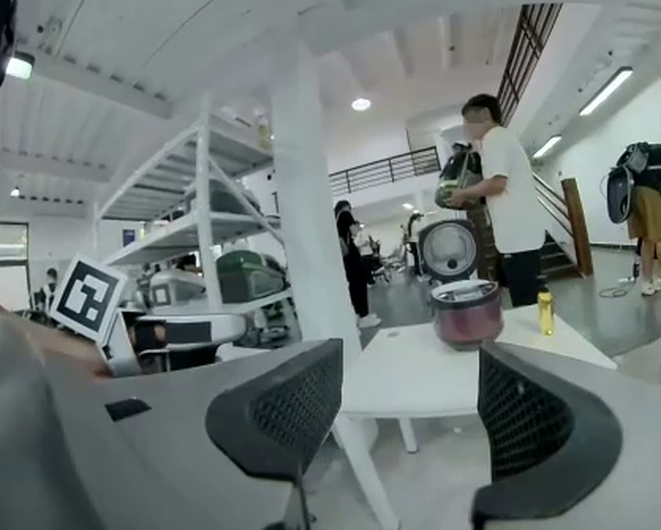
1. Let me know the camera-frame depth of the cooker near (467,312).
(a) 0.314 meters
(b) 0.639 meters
b
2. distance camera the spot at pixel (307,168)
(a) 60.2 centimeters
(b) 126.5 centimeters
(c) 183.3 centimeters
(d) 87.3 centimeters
b
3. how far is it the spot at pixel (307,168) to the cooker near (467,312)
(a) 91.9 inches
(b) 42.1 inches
b
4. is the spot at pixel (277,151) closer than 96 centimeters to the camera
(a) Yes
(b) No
b
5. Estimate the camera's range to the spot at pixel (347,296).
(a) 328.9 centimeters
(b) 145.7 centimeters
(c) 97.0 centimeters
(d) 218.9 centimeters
b
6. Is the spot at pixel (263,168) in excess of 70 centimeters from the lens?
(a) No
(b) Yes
b
